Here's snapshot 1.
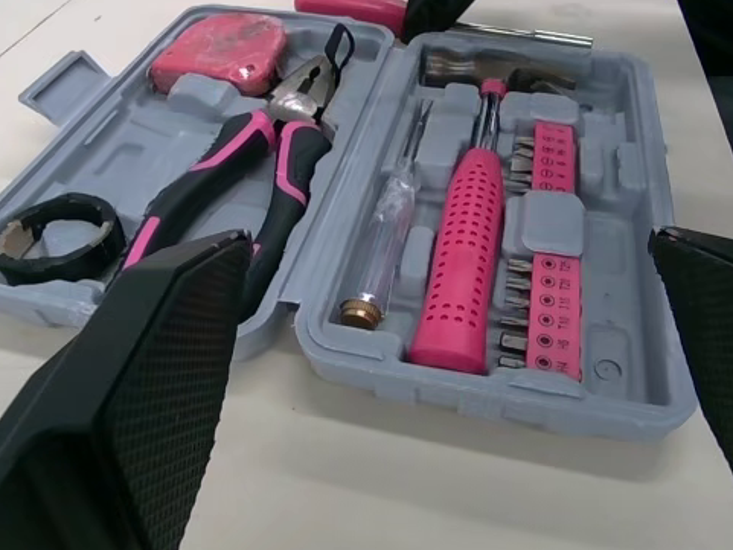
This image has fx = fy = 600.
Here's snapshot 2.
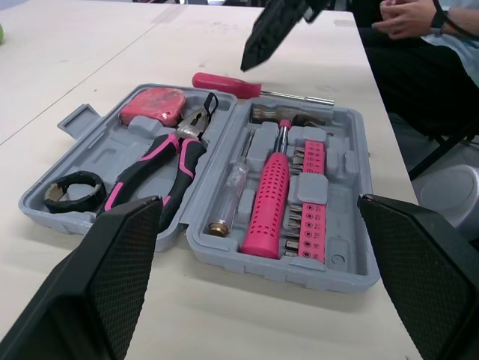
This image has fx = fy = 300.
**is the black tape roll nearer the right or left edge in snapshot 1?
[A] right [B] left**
B

